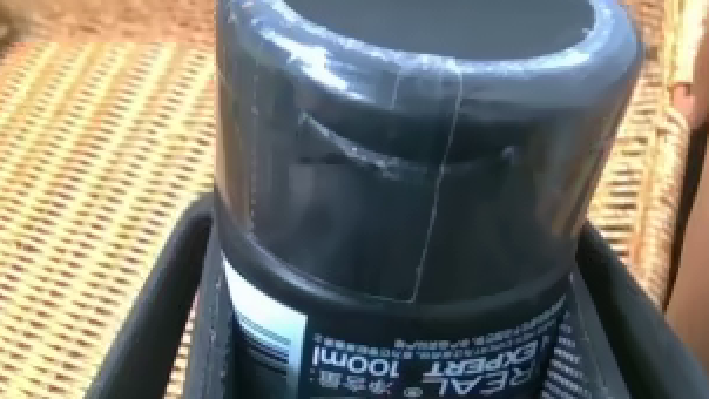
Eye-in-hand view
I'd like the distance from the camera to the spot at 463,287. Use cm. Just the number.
8.7
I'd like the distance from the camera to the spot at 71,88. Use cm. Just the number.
41.2
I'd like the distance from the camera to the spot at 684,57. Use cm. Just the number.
24.8
